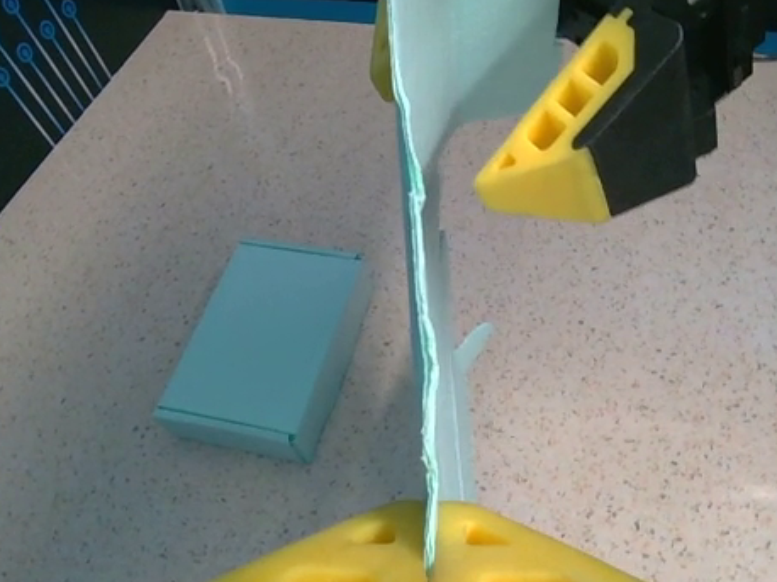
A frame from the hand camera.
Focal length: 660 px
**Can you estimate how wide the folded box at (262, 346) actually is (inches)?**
4.5 inches

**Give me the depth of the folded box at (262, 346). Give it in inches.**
18.0 inches

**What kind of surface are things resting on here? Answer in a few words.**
A pale, speckled tabletop

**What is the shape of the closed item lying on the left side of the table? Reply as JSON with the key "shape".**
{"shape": "rectangular"}

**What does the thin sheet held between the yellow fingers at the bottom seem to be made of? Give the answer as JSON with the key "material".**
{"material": "cardboard"}

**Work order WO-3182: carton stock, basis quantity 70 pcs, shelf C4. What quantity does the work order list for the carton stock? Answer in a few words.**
70 pcs

